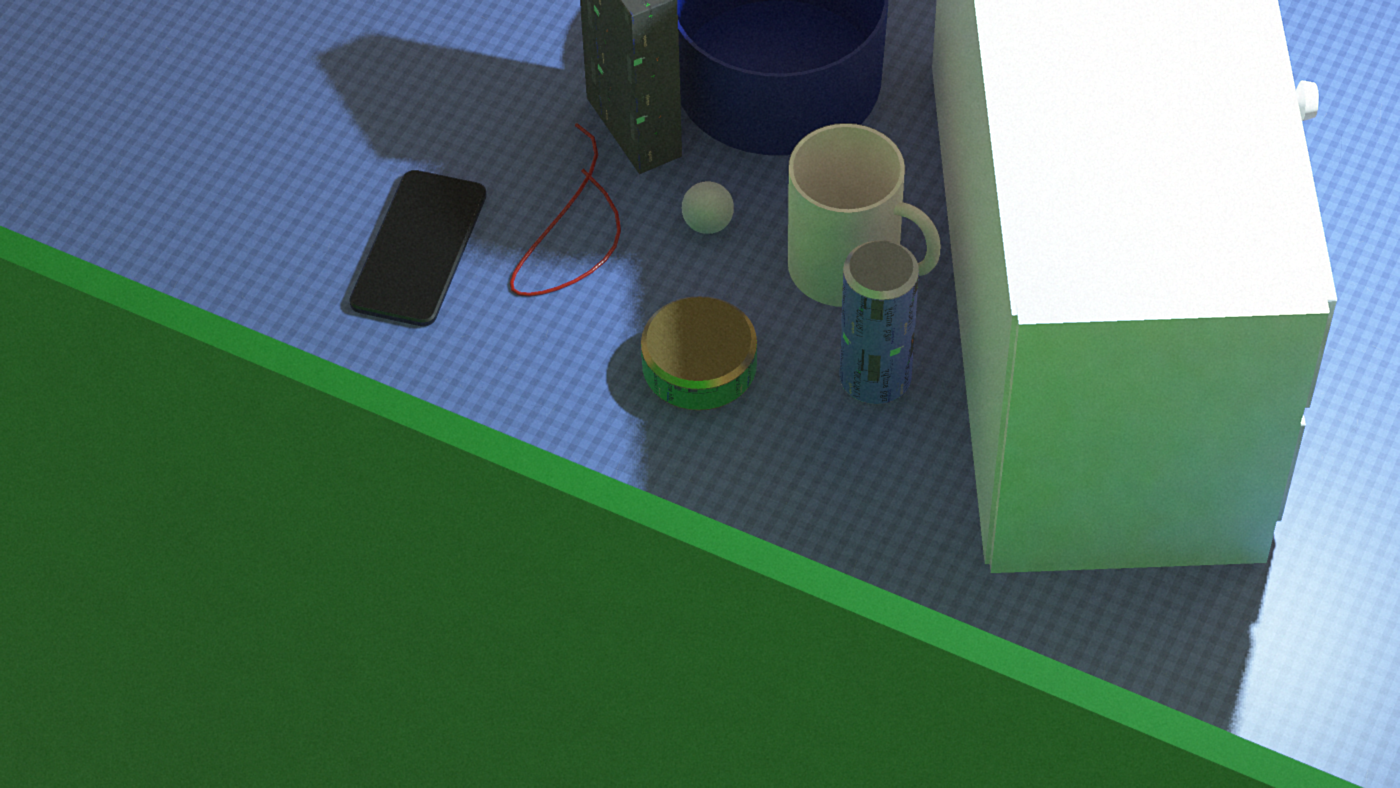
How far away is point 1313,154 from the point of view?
236.3 cm

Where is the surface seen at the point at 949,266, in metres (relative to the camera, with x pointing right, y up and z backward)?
(0.189, 0.097, -2.304)

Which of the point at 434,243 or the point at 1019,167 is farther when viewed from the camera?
the point at 434,243

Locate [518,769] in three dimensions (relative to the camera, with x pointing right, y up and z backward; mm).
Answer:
(-118, -244, -1976)

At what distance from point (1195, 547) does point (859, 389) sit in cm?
27.1

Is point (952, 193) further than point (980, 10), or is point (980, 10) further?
point (952, 193)

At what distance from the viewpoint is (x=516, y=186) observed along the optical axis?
7.734 feet

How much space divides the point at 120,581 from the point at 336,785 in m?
0.222

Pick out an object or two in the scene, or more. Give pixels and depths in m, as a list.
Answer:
- phone [418, 248]: 2.312 m

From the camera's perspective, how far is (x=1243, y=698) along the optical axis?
2079mm

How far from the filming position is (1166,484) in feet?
6.755

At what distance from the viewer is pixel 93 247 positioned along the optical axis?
7.638 feet

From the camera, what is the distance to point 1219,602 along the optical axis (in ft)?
6.971

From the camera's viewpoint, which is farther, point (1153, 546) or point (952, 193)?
point (952, 193)

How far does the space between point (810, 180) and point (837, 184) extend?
0.090 feet

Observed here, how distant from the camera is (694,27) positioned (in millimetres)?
2436

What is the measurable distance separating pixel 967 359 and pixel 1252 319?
343mm

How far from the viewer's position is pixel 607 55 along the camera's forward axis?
2.310m
